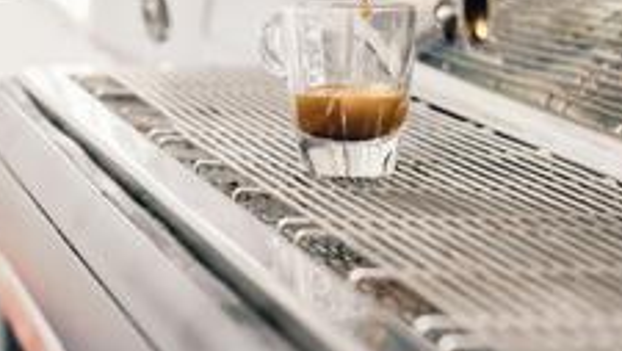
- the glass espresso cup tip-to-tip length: 6.7 cm.
